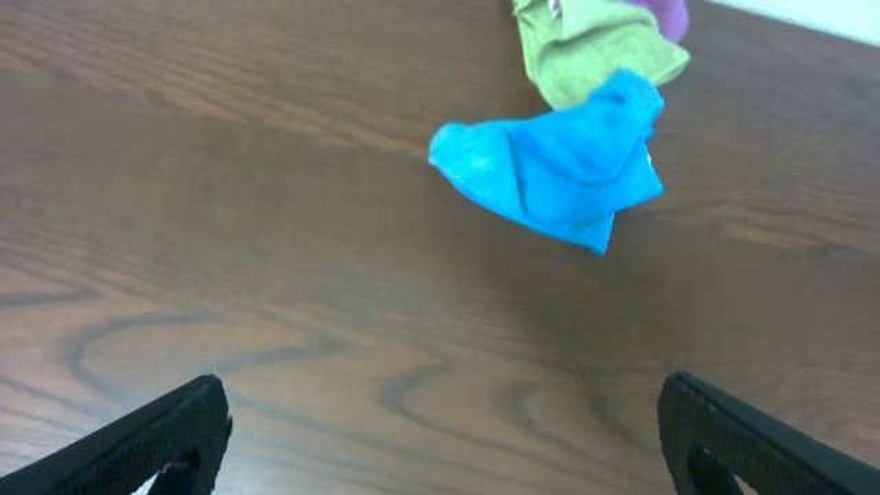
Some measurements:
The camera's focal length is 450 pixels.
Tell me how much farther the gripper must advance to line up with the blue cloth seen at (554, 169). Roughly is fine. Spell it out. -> Thirteen inches
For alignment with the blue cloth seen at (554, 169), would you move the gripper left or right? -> Right
